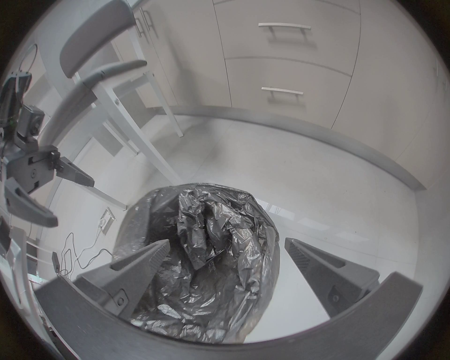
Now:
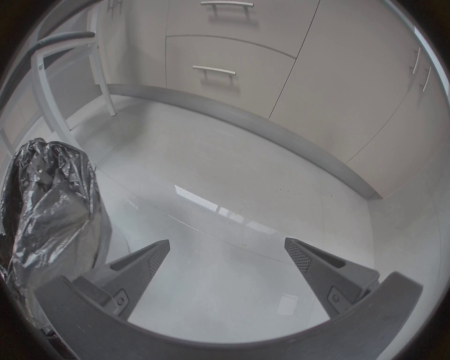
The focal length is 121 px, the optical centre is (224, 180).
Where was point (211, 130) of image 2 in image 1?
[280, 142]
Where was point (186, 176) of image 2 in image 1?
[275, 188]
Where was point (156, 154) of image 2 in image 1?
[243, 171]
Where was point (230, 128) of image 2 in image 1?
[296, 137]
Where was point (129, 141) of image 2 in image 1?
[211, 160]
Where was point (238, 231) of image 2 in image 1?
[320, 229]
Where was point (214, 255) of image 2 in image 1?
hidden
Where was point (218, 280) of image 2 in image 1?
hidden
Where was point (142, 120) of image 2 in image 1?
[215, 139]
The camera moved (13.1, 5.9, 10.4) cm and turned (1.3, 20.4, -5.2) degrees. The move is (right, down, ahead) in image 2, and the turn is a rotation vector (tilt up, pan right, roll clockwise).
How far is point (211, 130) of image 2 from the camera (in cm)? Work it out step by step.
Match in image 1: (280, 142)
Lens distortion: too large to triangulate
Depth by eye ~ 47.8 cm
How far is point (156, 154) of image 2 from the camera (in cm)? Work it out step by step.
Match in image 1: (243, 171)
Lens distortion: too large to triangulate
Depth by eye ~ 36.3 cm
